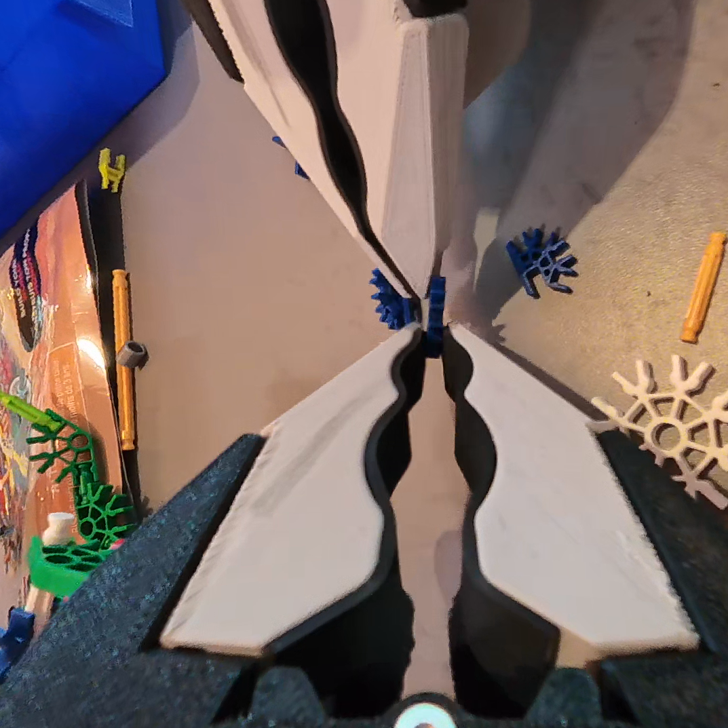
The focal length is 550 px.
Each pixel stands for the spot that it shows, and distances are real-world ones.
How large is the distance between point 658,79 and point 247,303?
159 millimetres

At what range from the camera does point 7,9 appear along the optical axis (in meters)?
0.232

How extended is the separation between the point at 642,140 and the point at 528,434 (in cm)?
9.1

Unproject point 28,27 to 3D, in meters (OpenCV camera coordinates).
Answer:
(-0.127, -0.131, 0.241)

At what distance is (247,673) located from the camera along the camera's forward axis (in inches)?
2.44

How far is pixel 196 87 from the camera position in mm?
265

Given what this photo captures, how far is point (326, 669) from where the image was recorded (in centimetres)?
6.8

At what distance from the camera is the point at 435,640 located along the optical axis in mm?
156

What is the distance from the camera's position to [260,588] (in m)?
0.071

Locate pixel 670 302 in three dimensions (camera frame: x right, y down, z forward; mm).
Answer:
(76, -15, 125)

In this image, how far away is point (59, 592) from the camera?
0.138 m

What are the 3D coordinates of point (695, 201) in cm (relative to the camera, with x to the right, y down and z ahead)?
(8.1, -3.9, 12.3)

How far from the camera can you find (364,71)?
109 millimetres

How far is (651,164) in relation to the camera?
131 mm
